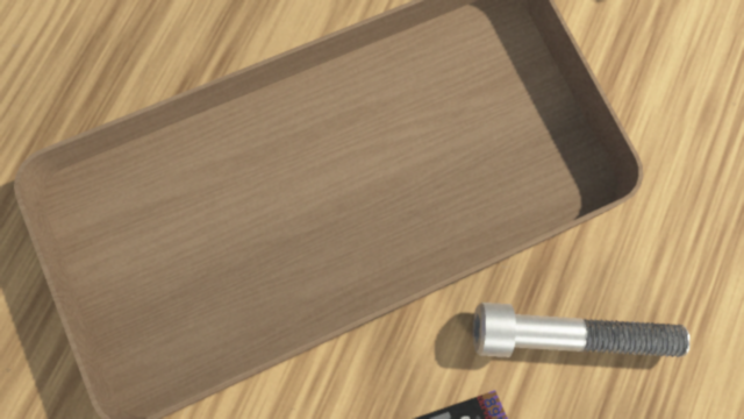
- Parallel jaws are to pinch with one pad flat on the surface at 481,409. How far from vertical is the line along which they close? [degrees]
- approx. 24°
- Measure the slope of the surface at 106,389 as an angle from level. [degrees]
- approx. 89°
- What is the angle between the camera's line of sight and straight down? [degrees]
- approx. 12°
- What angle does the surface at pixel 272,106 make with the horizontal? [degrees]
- approx. 0°
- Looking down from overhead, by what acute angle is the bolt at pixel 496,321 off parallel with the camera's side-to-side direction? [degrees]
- approx. 3°
